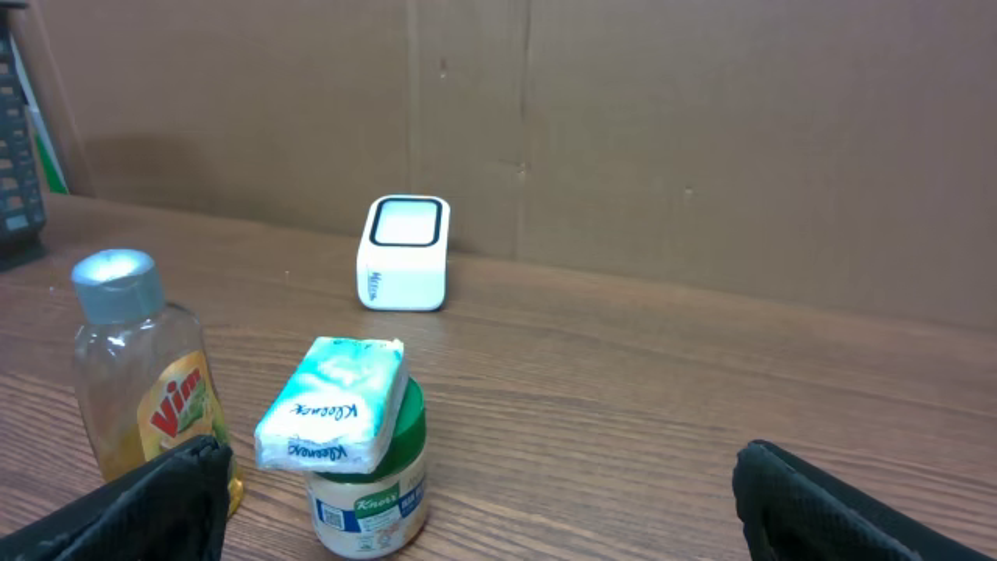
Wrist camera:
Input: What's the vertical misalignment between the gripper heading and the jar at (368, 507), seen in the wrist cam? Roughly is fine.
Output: Down 136mm
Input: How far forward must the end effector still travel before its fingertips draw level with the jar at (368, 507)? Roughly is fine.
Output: Approximately 108mm
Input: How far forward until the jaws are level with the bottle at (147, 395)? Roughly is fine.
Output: Approximately 120mm
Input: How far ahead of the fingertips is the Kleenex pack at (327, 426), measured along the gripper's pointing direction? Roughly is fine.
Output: Approximately 94mm
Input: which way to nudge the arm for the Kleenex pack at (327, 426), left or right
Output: Left
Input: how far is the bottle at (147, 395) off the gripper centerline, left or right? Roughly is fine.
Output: Left 165mm
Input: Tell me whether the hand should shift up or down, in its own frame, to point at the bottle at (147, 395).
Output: Down
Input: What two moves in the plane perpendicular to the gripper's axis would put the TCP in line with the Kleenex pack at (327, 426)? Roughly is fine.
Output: Left 70mm; down 73mm
